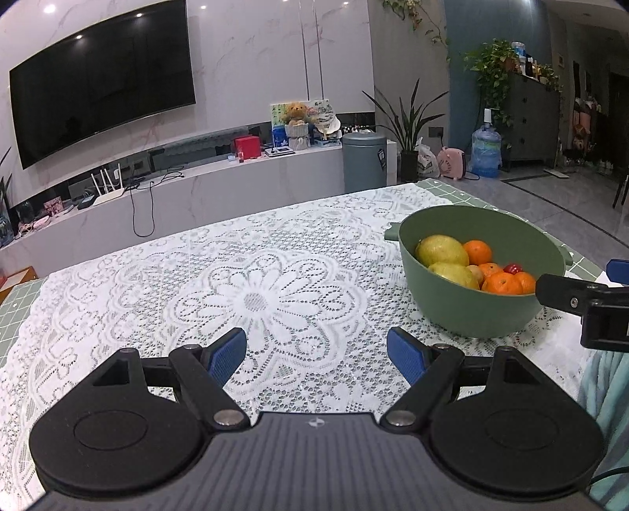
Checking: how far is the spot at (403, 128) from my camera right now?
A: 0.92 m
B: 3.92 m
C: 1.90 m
C
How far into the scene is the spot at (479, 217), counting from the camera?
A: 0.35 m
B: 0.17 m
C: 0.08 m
A
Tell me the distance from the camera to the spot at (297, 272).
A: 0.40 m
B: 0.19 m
A
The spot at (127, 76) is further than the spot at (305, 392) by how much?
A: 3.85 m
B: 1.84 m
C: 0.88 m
C
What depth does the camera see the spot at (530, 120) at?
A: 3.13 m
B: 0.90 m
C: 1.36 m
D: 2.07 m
D
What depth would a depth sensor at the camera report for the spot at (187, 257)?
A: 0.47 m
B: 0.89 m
A
